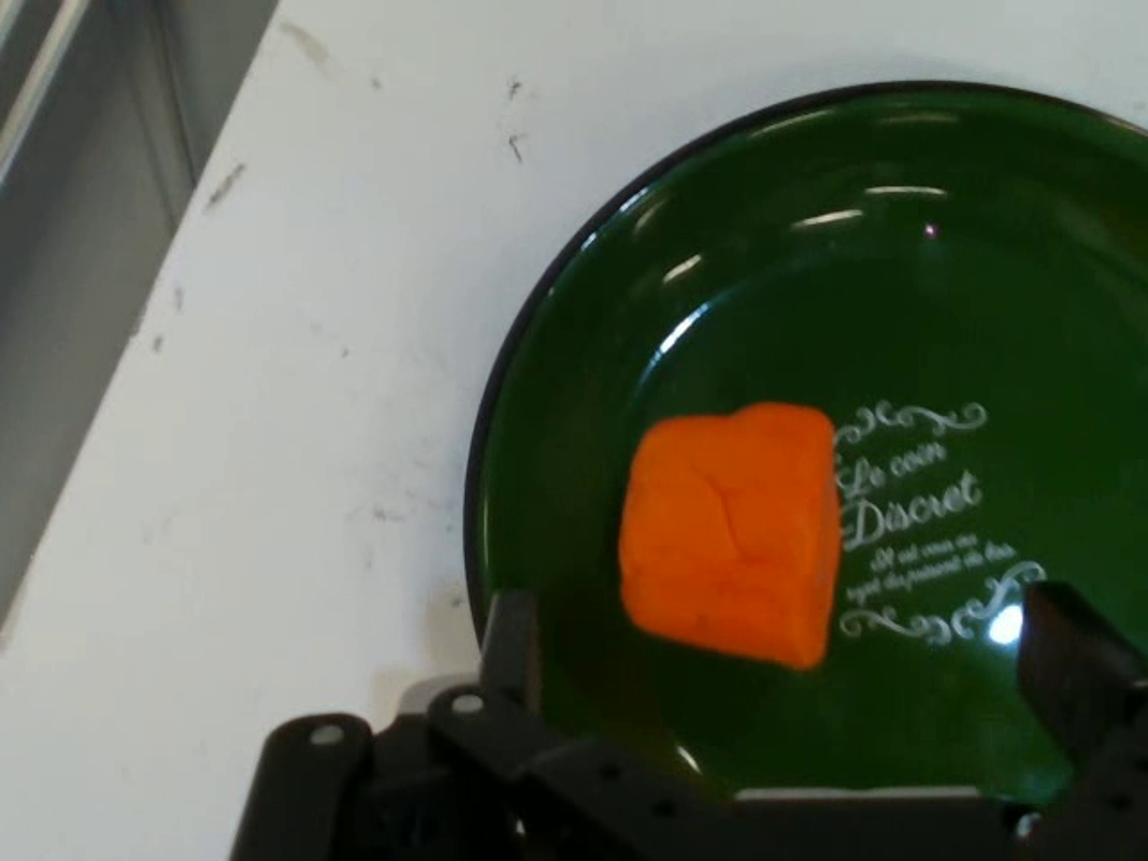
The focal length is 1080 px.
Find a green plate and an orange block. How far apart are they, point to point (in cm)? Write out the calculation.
Green plate: pixel (592, 323), depth ≈ 30.3 cm
Orange block: pixel (734, 531), depth ≈ 24.7 cm
Gap across the image ≈ 6.2 cm
Depth gap = 30.3 - 24.7 = 5.6 cm
Distance = √(gap across the image² + depth gap²) = √(6.2² + 5.6²) = 8.4 cm
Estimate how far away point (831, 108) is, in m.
0.291
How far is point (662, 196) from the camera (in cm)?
29.6
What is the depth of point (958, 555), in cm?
28.8
